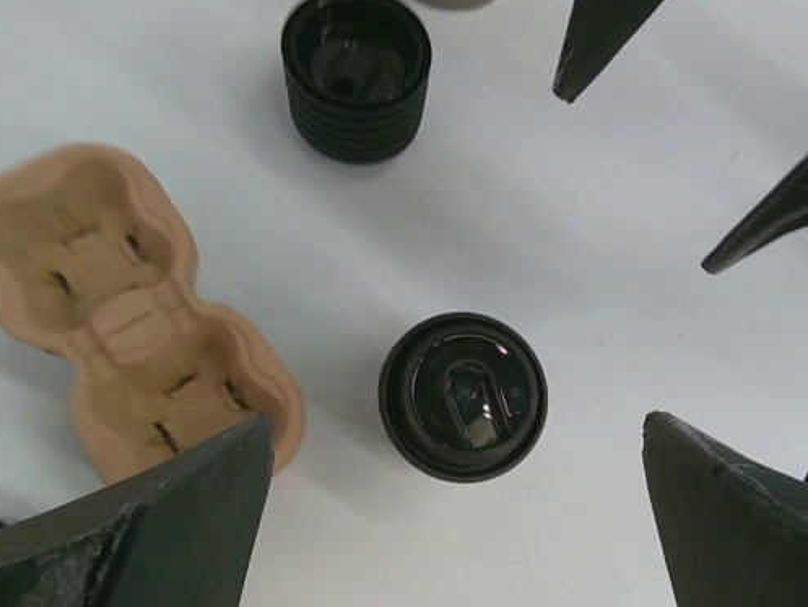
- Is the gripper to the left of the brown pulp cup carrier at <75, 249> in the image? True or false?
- false
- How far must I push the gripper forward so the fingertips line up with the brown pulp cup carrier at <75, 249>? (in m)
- 0.203 m
